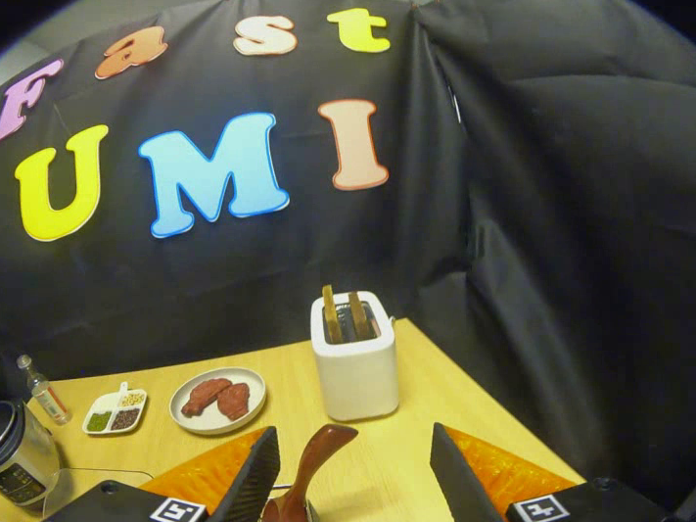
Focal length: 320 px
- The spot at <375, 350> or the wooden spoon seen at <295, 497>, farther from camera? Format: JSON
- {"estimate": "spot at <375, 350>"}
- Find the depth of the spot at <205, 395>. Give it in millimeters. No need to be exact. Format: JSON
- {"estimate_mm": 517}
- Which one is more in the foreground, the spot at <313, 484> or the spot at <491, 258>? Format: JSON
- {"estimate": "spot at <313, 484>"}
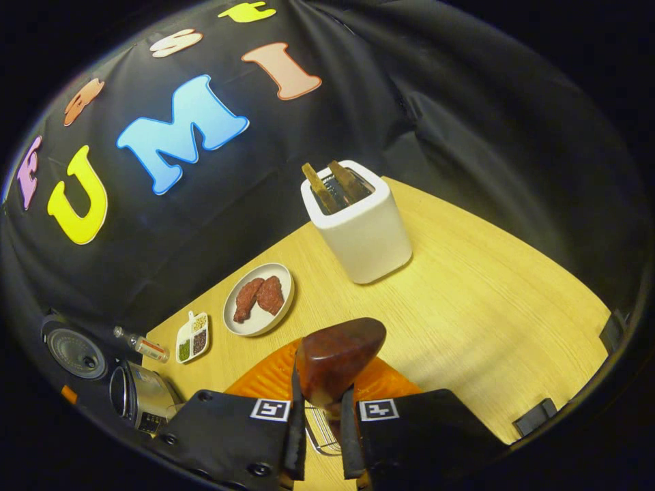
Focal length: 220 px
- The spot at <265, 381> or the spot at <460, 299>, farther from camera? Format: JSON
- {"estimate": "spot at <460, 299>"}
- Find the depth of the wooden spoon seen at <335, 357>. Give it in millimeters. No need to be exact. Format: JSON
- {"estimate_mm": 71}
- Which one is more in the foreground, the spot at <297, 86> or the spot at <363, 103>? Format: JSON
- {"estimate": "spot at <297, 86>"}
